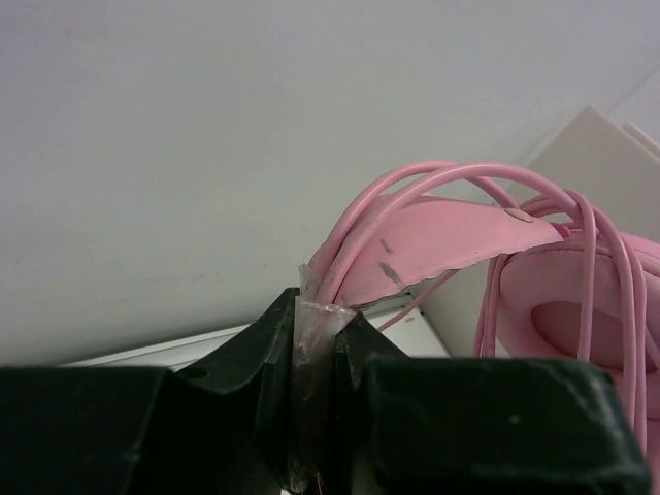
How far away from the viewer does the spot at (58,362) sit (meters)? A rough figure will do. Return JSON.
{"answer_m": 0.57}
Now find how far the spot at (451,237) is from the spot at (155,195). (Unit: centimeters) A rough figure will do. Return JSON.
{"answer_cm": 37}
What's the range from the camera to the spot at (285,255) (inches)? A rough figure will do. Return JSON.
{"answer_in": 25}
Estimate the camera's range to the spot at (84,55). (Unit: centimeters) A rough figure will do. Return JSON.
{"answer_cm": 28}
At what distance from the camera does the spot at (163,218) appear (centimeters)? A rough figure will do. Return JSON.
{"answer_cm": 45}
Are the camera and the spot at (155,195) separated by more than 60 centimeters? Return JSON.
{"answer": false}
